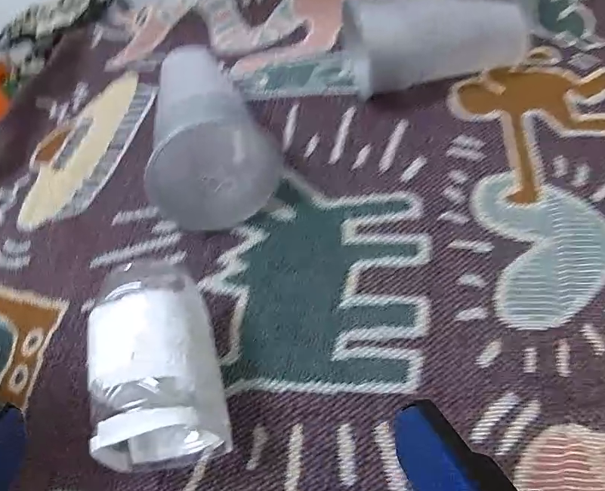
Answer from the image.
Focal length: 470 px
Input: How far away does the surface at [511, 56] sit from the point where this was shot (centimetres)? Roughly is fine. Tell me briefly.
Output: From the lens, the surface at [511, 56] is about 34cm away.
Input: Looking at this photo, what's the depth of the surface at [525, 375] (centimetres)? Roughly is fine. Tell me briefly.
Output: From where the picture was taken, the surface at [525, 375] is about 21cm away.
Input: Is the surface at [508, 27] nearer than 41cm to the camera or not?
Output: yes
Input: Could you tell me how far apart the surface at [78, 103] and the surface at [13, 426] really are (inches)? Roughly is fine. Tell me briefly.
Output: The real-world distance between the surface at [78, 103] and the surface at [13, 426] is approximately 19in.
